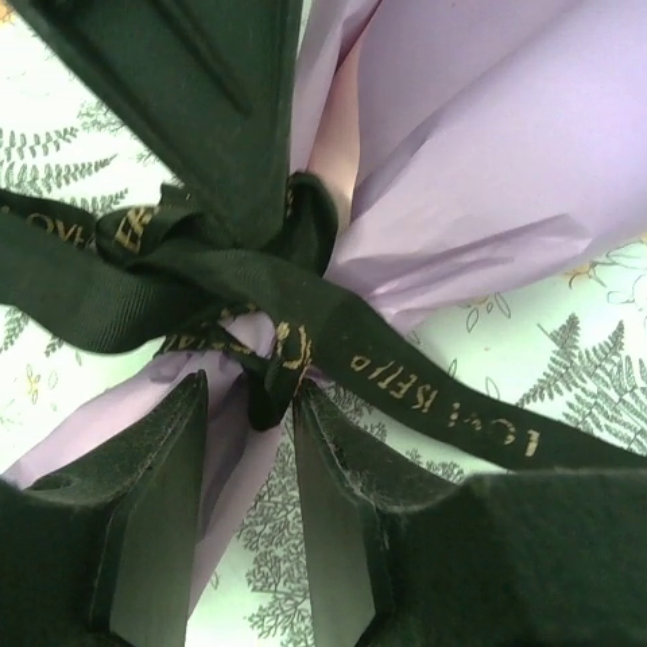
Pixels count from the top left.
(1) How far should the end effector advance along its axis to be level with the black ribbon?
Solution: about 1.8 centimetres
(2) Quick one: fingertip distance to the lilac paper at (x=523, y=121)?
Solution: about 11.2 centimetres
(3) How big is the sideways gap from the hand to the black ribbon, and which way?
Solution: left by 3.3 centimetres
